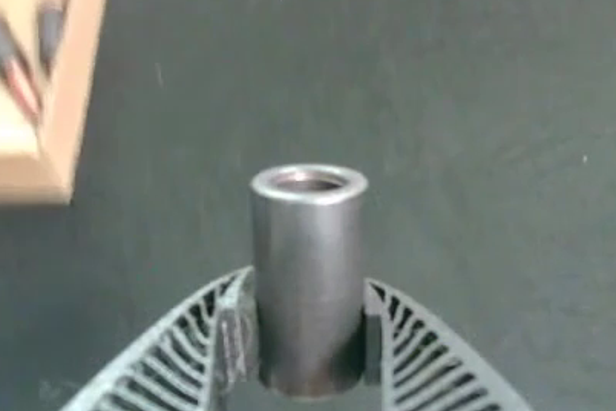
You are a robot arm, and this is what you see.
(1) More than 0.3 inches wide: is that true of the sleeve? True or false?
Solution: True.
